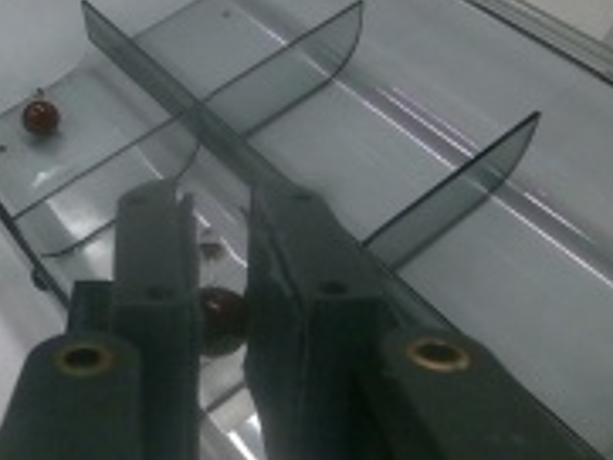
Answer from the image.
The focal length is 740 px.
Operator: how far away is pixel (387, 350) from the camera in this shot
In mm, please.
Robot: ~74 millimetres
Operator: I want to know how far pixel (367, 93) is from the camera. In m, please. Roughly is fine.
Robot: ~0.23 metres
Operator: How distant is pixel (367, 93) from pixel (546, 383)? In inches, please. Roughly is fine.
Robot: ~4 inches
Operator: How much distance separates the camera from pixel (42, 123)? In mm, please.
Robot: ~209 millimetres
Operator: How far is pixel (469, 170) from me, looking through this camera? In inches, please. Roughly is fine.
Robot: ~7 inches
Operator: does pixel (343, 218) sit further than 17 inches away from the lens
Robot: no
